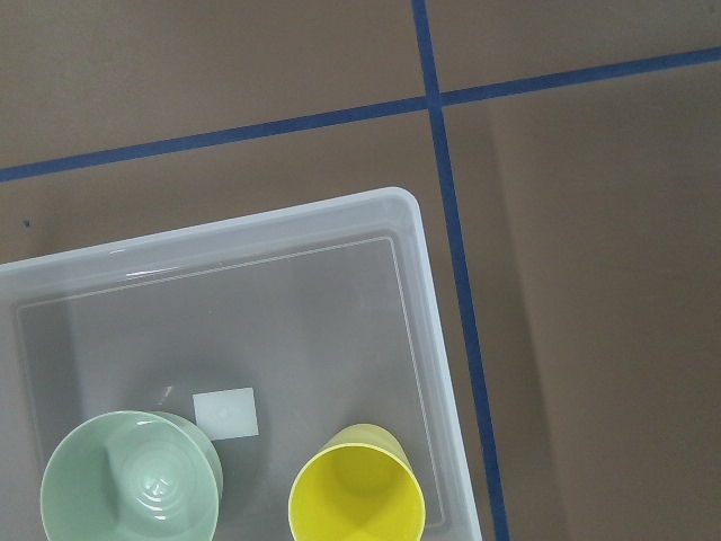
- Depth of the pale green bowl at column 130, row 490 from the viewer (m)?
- Somewhere near 0.387 meters.
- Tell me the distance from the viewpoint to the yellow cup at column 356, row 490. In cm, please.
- 37.0 centimeters, roughly.
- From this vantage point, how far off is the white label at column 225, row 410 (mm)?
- Roughly 388 millimeters from the viewpoint.
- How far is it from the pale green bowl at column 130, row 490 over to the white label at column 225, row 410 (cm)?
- Roughly 9.2 centimeters.
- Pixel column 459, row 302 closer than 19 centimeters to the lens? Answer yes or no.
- no
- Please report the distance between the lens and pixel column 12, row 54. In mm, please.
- I'd estimate 405 millimeters.
